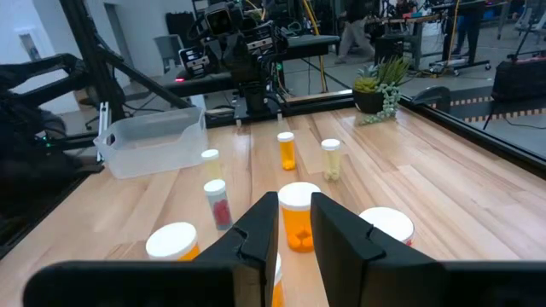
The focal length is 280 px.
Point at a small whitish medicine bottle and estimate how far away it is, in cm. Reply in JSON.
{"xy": [330, 144], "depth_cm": 40.3}
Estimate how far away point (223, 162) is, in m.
0.541
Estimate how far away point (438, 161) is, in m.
0.450
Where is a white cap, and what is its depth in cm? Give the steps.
Location: (171, 242)
Edge pixels: (146, 243), (196, 239)
Size in the image = √((196 − 146)² + (243 − 239)²) = 50 px
Real size ≈ 4.5 cm
Depth = focal length × real size ÷ size in the image = 280 × 4.5 ÷ 50 = 25.2 cm
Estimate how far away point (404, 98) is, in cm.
70.6
